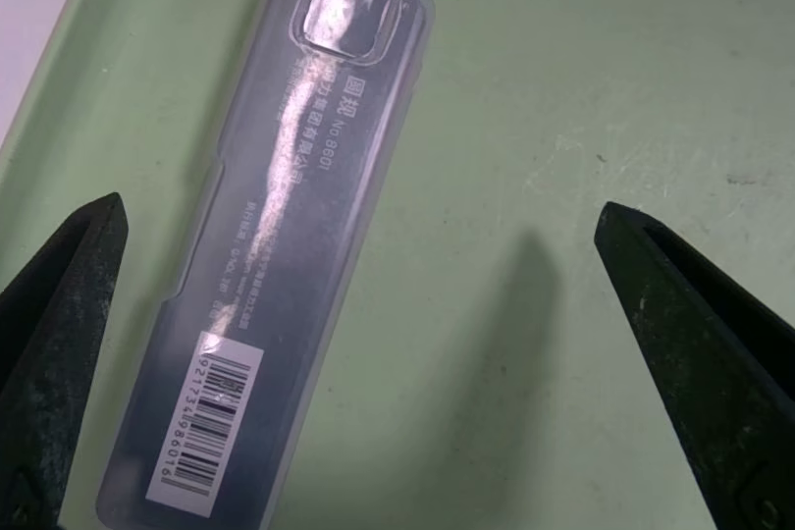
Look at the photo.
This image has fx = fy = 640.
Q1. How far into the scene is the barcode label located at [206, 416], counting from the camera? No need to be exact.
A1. Its depth is about 0.13 m.

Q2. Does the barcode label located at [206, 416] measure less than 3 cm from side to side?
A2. yes

